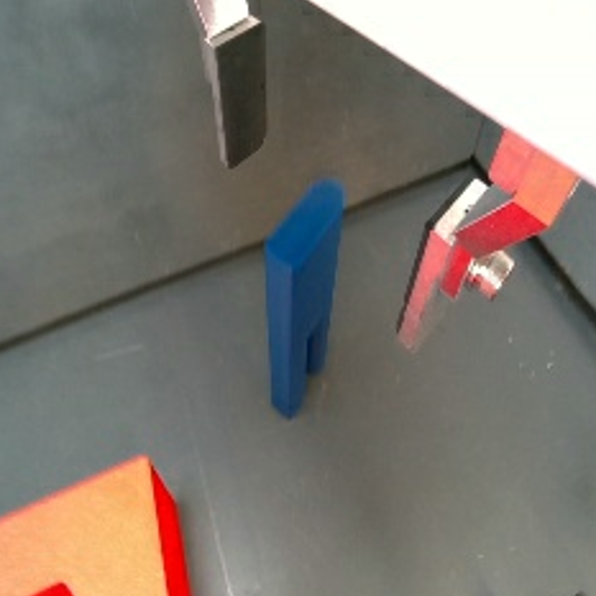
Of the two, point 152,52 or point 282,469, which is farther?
point 152,52

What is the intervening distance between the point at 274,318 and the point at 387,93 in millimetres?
182

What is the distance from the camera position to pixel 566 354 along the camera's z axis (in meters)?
0.245

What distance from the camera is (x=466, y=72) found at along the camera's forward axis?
0.072m

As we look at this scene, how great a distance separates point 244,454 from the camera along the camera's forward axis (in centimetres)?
21.4

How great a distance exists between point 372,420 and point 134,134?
189mm

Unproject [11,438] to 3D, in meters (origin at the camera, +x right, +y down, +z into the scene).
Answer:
(-0.157, 0.058, 0.215)

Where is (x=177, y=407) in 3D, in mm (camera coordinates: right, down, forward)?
(-68, 47, 225)

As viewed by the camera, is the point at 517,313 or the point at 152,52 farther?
the point at 517,313

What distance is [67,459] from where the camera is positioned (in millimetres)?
210

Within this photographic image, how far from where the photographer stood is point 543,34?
0.062 metres

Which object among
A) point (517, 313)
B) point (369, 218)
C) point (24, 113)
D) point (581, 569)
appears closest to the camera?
point (581, 569)

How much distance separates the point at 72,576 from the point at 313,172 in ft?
0.712

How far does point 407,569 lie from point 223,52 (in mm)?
183

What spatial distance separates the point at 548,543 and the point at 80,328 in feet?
0.904

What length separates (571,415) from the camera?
0.746 feet

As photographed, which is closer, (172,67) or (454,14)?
(454,14)

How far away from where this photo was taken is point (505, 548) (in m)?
0.194

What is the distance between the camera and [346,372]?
238 millimetres

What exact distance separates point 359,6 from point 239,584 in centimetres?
18.3

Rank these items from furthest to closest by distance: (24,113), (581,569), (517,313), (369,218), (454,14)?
(369,218) → (517,313) → (24,113) → (581,569) → (454,14)

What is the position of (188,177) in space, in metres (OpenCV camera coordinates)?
(-0.070, -0.057, 0.253)

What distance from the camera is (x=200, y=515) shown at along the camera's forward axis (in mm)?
199
